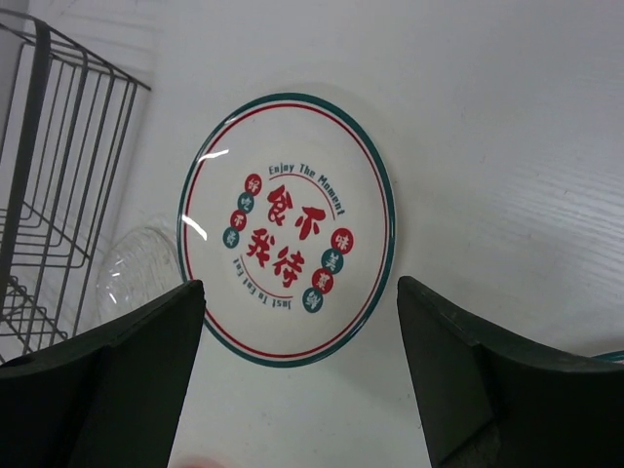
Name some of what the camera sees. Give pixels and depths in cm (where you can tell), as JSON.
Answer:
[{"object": "clear plate", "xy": [136, 269]}, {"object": "red-character plate", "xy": [289, 229], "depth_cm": 29.9}]

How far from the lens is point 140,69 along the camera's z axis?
1.350 ft

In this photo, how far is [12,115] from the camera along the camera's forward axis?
0.59 meters

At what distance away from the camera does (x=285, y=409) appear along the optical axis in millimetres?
297

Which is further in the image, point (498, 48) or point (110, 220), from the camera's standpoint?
point (110, 220)

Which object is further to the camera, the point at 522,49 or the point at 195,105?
the point at 195,105

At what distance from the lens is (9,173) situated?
1.951 ft

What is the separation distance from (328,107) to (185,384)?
0.719 feet

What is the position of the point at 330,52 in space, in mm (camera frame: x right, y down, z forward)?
(12, -137, 284)

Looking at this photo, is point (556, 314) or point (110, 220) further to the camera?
point (110, 220)

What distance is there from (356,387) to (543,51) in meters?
0.23

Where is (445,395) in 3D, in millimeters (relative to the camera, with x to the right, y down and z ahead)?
(33, 40, 96)

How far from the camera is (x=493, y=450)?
7.2 centimetres

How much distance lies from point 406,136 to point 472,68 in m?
0.06

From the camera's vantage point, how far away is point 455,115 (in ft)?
0.77

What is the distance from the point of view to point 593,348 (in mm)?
194

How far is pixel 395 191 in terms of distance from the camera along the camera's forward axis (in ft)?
0.83

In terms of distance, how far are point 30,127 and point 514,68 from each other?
0.35 meters
